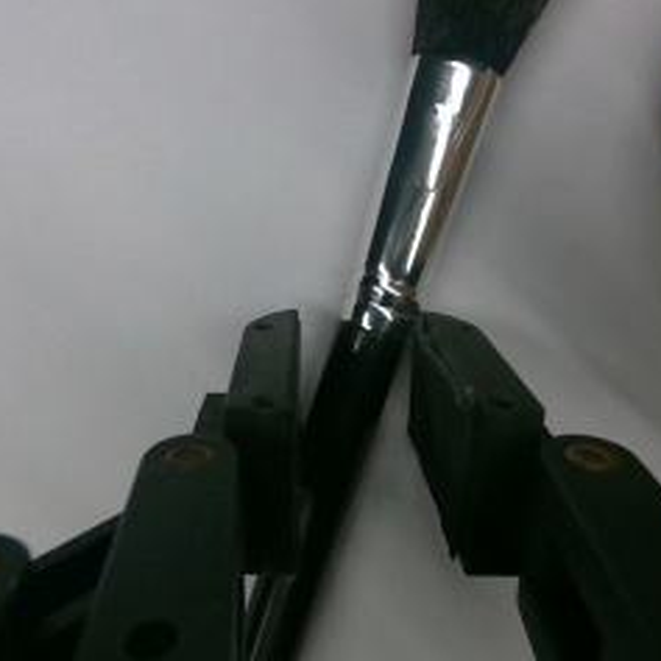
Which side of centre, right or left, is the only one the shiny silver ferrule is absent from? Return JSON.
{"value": "left"}
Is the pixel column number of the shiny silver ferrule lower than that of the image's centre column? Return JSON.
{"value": "no"}
